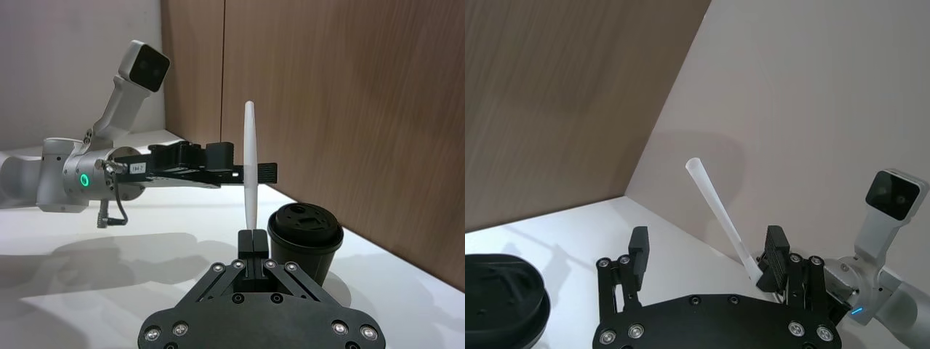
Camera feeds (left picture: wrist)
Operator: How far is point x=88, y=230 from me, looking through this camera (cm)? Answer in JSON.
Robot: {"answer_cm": 47.9}
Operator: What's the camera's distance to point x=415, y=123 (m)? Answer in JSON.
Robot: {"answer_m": 0.391}
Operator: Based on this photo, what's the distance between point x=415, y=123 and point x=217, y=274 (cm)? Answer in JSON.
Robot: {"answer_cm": 37.9}
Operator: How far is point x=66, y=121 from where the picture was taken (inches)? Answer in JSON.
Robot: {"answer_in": 33.6}
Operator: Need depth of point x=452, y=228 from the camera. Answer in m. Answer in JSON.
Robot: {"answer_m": 0.384}
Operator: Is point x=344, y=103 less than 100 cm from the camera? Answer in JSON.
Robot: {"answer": true}
